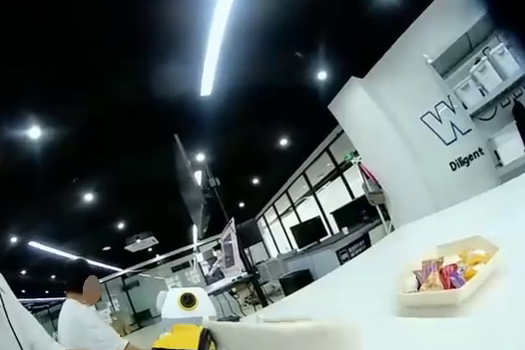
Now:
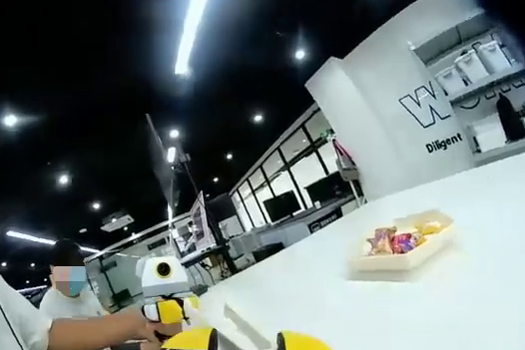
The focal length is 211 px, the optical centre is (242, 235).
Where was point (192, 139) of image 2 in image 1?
[218, 162]
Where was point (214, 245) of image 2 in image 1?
[244, 274]
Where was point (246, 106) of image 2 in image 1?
[270, 129]
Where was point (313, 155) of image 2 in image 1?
[339, 178]
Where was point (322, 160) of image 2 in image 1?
[348, 183]
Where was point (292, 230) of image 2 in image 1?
[320, 257]
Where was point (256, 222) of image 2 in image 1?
[281, 248]
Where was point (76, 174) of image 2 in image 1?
[101, 192]
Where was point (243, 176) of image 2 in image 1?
[268, 202]
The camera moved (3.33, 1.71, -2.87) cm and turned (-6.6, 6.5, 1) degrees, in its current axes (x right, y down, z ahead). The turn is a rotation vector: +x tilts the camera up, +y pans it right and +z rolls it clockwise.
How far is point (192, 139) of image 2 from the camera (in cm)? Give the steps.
In image 1: (218, 162)
Lens distortion: too large to triangulate
Estimated depth ≈ 329.0 cm
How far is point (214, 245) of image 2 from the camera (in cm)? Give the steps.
In image 1: (244, 274)
Lens distortion: small
Corrected for the turn = (244, 274) rotated by (6.6, -6.5, -1) degrees = (221, 250)
Parallax in x = 221 - 214 = 7 px, too small to triangulate
Estimated depth ≈ 87.0 cm
